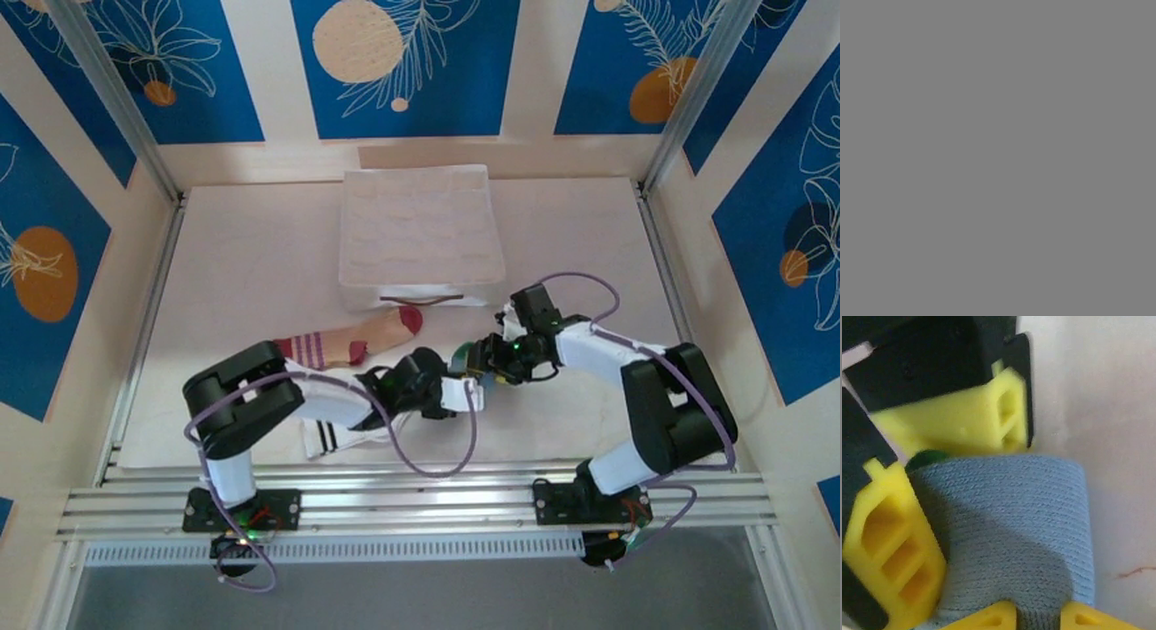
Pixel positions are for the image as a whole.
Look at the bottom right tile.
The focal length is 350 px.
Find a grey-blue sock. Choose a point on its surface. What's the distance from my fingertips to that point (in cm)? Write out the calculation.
Where the fingertips would meet: at (1040, 621), depth ≈ 9.4 cm
Grey-blue sock: at (1017, 520), depth ≈ 9.2 cm
Forward = object depth − fingertip depth = 9.2 − 9.4 = -0.2 cm
Right of the fingertips ≈ -0.6 cm
Down from the fingertips ≈ -2.7 cm
Straight-line distance = √(forward² + right² + down²) = √((-0.2)² + (-0.6)² + (-2.7)²) = 2.8 cm
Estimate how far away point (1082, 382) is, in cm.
14.3
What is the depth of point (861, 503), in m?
0.061
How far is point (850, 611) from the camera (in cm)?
6.5
